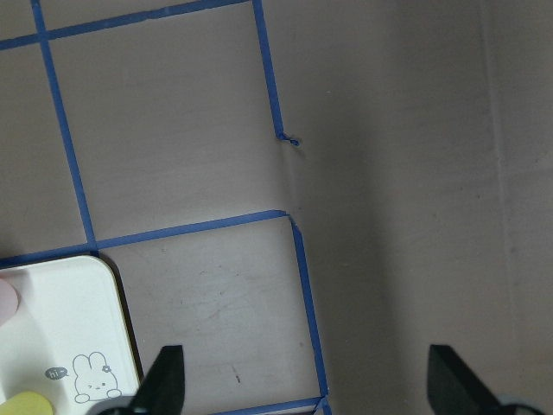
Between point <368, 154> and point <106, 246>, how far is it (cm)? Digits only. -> 32.3
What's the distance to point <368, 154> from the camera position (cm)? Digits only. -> 45.5
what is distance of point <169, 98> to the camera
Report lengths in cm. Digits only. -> 44.9
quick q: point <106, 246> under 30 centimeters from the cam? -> nope
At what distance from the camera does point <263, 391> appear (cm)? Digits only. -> 49.4
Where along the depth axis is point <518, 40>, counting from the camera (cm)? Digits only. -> 43.7
